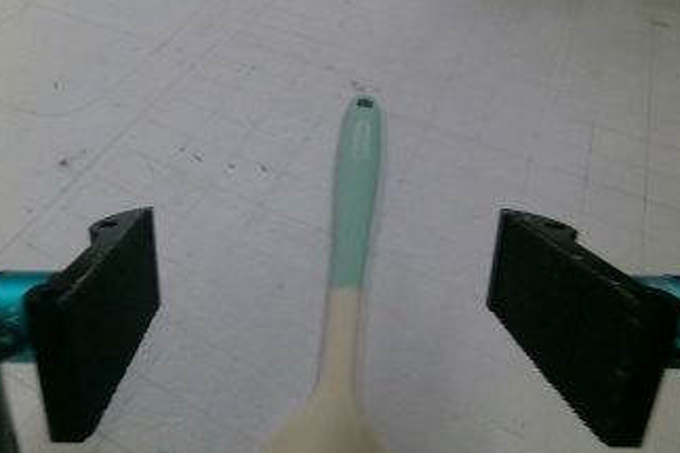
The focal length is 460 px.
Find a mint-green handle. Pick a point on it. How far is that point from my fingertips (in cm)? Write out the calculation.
Where the fingertips would meet: pixel (319, 243), depth ≈ 11.4 cm
Mint-green handle: pixel (363, 123), depth ≈ 22.0 cm
Forward = object depth - fingertip depth = 22.0 - 11.4 = 10.6 cm
Right of the fingertips ≈ 3.0 cm
Down from the fingertips ≈ -5.1 cm
Total distance = √(forward² + right² + down²) = √(10.6² + 3.0² + (-5.1)²) = 12.1 cm
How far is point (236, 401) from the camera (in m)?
0.144
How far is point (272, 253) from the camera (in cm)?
17.7
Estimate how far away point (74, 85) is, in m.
0.237
